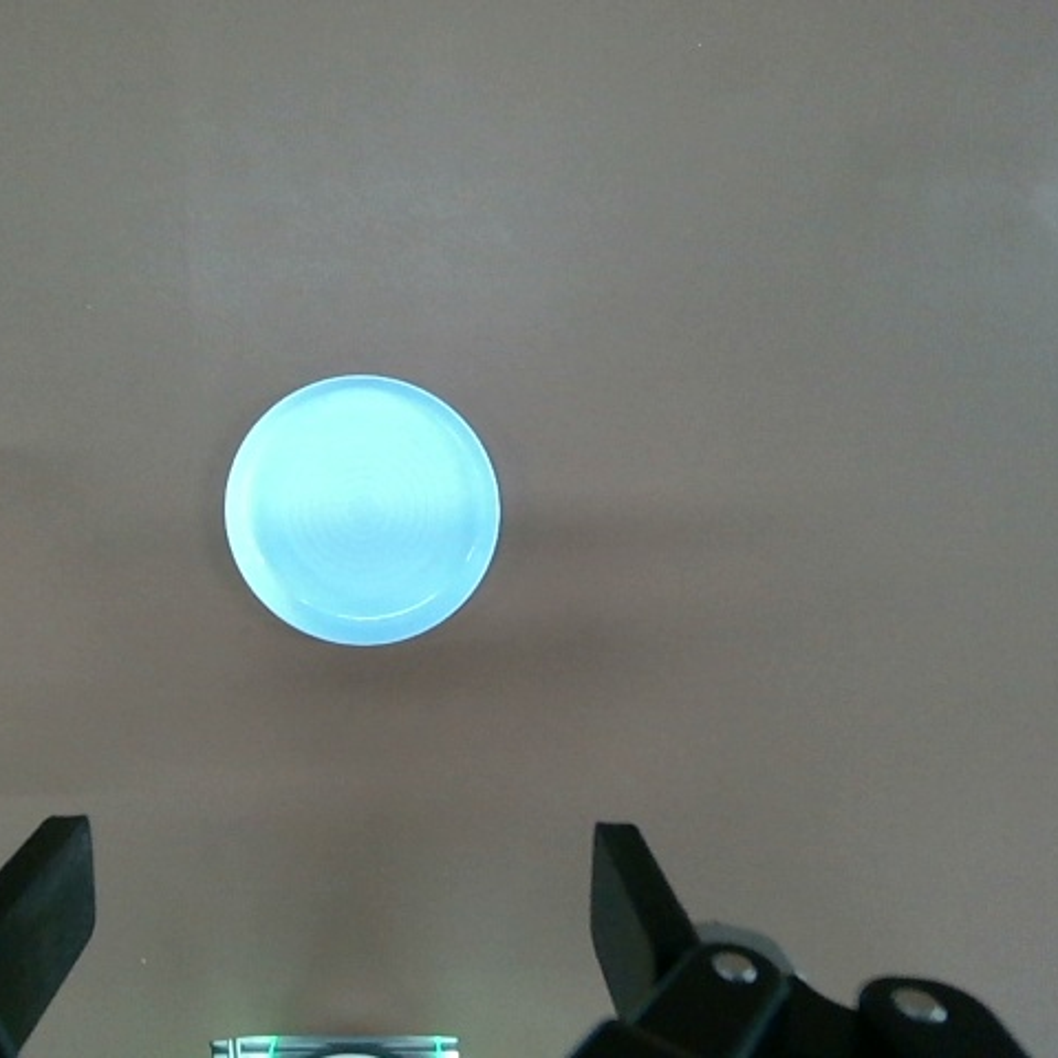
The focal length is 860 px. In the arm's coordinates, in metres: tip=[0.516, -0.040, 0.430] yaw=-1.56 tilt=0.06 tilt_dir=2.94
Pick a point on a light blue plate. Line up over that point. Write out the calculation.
Light blue plate: at (364, 490)
Spot straight below the gripper: (392, 510)
Error right in the image ~ -0.018 m
Error up in the image ~ 0.014 m
Image right, in the arm's axes = (cos(yaw), sin(yaw)) = (cos(-1.56), sin(-1.56)) = (0.011, -1.000)
Image up, in the arm's axes = (-sin(yaw), cos(yaw)) = (1.000, 0.011)
Move = error right * image right + error up * image up = -0.018 * (0.011, -1.000) + 0.014 * (1.000, 0.011) = (0.014, 0.018) m
New position = tip + move = (0.516, -0.040) + (0.014, 0.018) = (0.530, -0.022) m
Distance to move = sqrt(0.014**2 + 0.018**2) = 0.023 m
Lined up before moving (within 0.02 m)? 0.023 >= 0.02, so no
